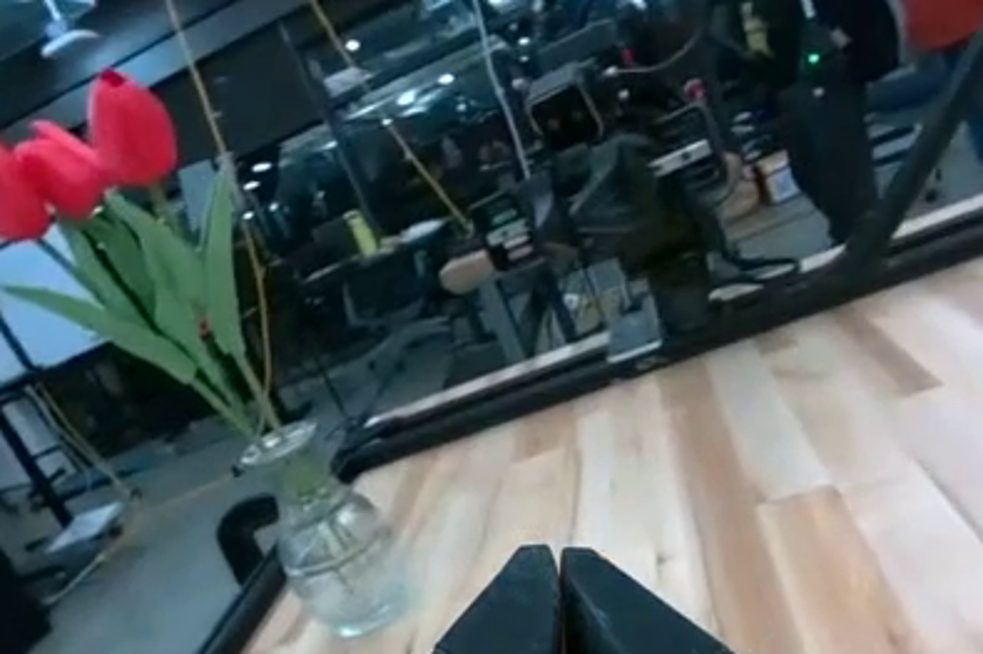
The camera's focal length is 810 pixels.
**Question:** How far should the jaws open to grab the flower @ (133,128)? No need to be exact. Say it as you would aloud.
**Answer:** Four centimetres

